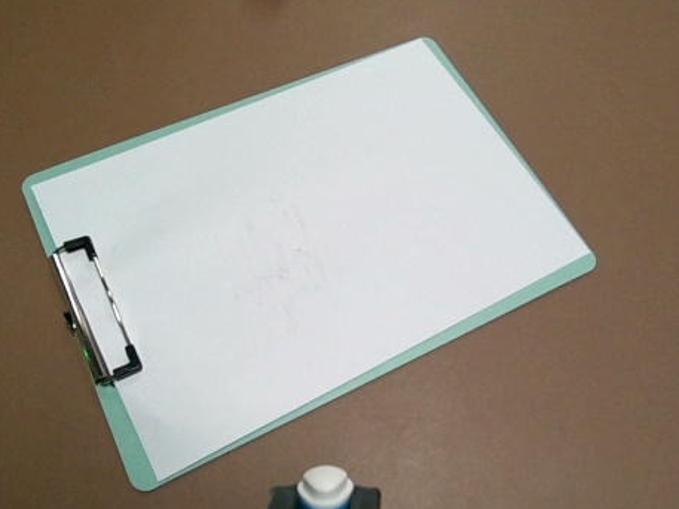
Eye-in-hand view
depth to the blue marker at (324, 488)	6.0 in
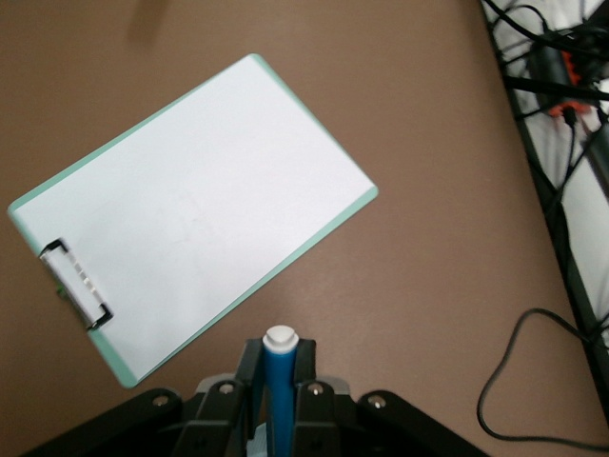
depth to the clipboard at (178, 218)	14.6 in
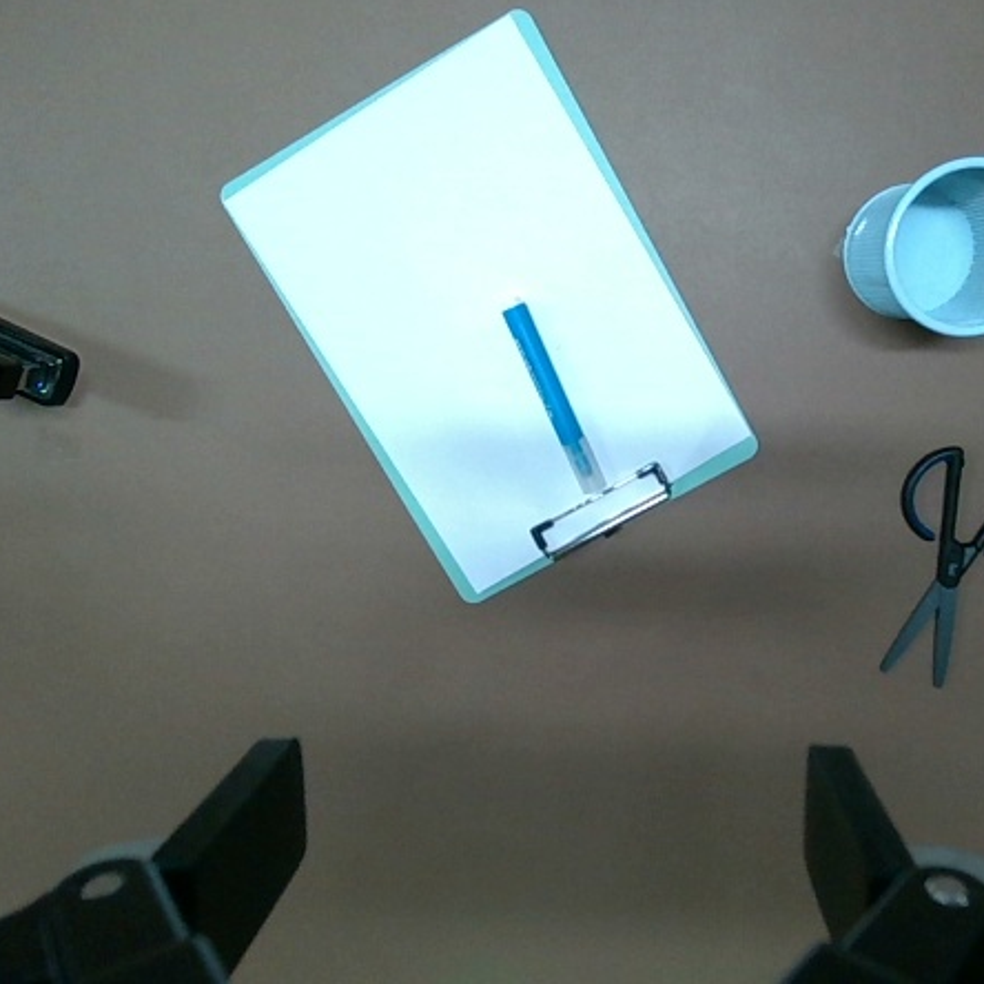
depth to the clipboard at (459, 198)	20.9 in
